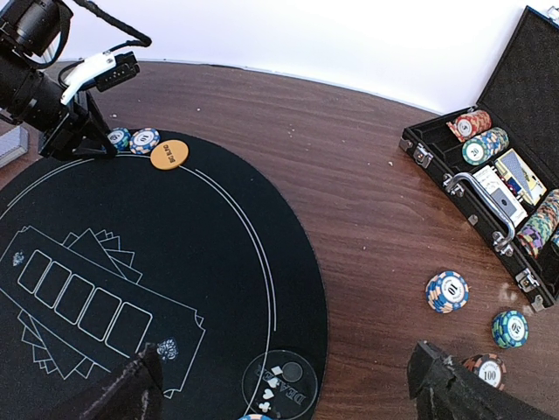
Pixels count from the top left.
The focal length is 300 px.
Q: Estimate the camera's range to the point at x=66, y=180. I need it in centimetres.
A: 31.3 centimetres
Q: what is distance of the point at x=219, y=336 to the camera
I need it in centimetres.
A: 23.1 centimetres
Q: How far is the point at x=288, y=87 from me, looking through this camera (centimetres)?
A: 45.3 centimetres
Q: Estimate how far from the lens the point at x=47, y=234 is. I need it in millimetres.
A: 267 millimetres
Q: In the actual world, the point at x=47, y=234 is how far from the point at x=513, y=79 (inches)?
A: 27.1 inches
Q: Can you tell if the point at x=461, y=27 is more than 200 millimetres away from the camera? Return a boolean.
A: true
